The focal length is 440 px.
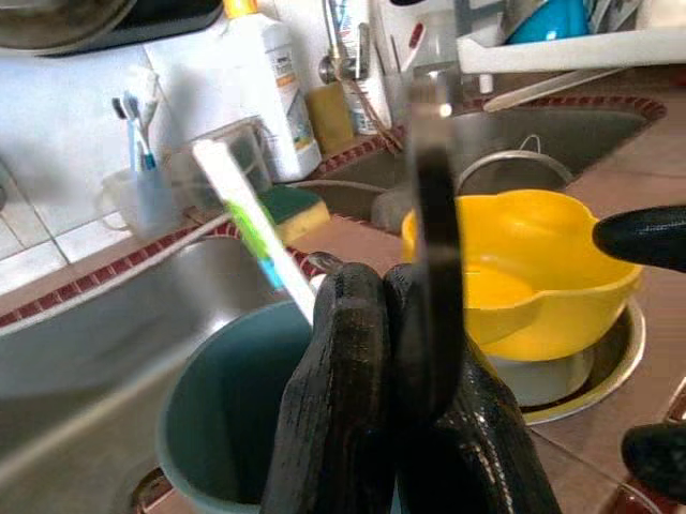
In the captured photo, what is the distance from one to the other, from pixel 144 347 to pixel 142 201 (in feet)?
0.58

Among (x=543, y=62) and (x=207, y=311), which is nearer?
(x=207, y=311)

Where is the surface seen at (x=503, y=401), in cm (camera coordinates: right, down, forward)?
(2.3, 2.2, 6.4)

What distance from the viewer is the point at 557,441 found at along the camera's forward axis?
19.3 centimetres

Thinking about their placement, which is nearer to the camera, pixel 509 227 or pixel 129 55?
pixel 509 227

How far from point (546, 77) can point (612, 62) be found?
15.5 centimetres

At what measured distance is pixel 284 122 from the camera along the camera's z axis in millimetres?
555

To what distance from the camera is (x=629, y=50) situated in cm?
54.9

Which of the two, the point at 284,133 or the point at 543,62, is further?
the point at 543,62

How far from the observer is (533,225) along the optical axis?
0.26 m

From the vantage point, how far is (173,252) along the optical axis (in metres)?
0.50

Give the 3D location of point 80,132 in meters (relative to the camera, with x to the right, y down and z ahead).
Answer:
(-0.313, -0.145, 0.506)

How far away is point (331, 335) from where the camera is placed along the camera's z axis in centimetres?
6.8

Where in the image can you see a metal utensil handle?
(434,225)

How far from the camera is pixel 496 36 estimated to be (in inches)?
30.66

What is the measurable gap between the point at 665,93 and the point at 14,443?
865 millimetres

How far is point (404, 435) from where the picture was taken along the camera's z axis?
6.4 centimetres

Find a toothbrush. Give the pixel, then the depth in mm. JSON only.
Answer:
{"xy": [249, 227], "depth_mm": 163}

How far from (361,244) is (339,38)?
0.40 metres
